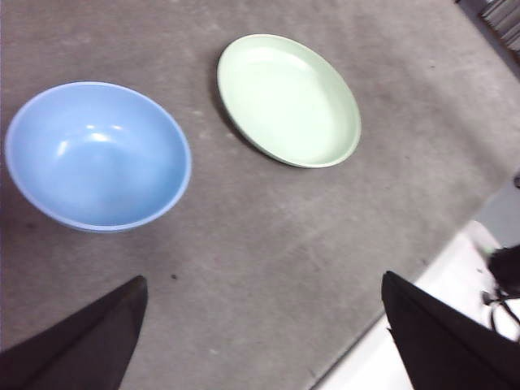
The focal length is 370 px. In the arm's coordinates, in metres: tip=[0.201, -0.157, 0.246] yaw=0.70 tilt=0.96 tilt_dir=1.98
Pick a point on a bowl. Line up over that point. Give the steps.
Bowl: at (98, 155)
Where the gripper would land: (163, 365)
Error right in the image ≈ -0.086 m
Error up in the image ≈ 0.170 m
Image right, in the arm's axes = (cos(yaw), sin(yaw)) = (cos(0.70), sin(0.70)) = (0.765, 0.644)
Image up, in the arm's axes = (-sin(yaw), cos(yaw)) = (-0.644, 0.765)
Move = error right × image right + error up × image up = -0.086 × (0.765, 0.644) + 0.170 × (-0.644, 0.765) = (-0.175, 0.075) m
Goal = tip + move = (0.201, -0.157) + (-0.175, 0.075) = (0.026, -0.082) m
Length of the move = √((-0.175)² + 0.075²) = 0.190 m
Lined up already (within 0.02 m)? 0.190 ≥ 0.02, so no
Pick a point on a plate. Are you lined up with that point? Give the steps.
Plate: at (288, 99)
Where the gripper would land: (163, 365)
Error right in the image ≈ 0.116 m
Error up in the image ≈ 0.324 m
Image right, in the arm's axes = (cos(yaw), sin(yaw)) = (cos(0.70), sin(0.70)) = (0.765, 0.644)
Image up, in the arm's axes = (-sin(yaw), cos(yaw)) = (-0.644, 0.765)
Move = error right × image right + error up × image up = 0.116 × (0.765, 0.644) + 0.324 × (-0.644, 0.765) = (-0.120, 0.323) m
Goal = tip + move = (0.201, -0.157) + (-0.120, 0.323) = (0.081, 0.166) m
Length of the move = √((-0.120)² + 0.323²) = 0.345 m
Lined up (within 0.02 m)? 0.345 ≥ 0.02, so no
